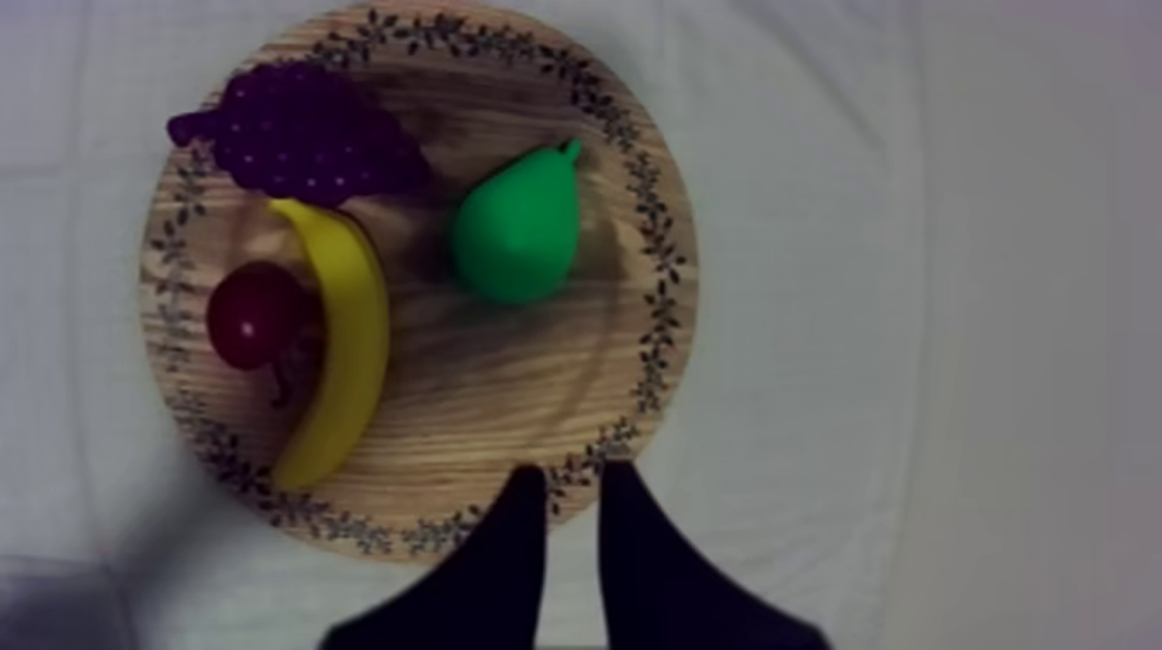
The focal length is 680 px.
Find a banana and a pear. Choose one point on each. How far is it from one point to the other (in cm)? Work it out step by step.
Banana: at (338, 355), depth ~ 31.5 cm
Pear: at (516, 234), depth ~ 32.5 cm
Offset across the image ~ 10.6 cm
Depth offset = 32.5 - 31.5 = 1.0 cm
Distance = sqrt(offset across the image**2 + depth offset**2) = sqrt(10.6**2 + 1.0**2) = 10.6 cm
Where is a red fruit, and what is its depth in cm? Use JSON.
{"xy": [256, 315], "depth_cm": 28.9}
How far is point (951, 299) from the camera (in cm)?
45.7
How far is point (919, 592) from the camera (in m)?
0.488
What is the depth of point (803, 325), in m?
0.444
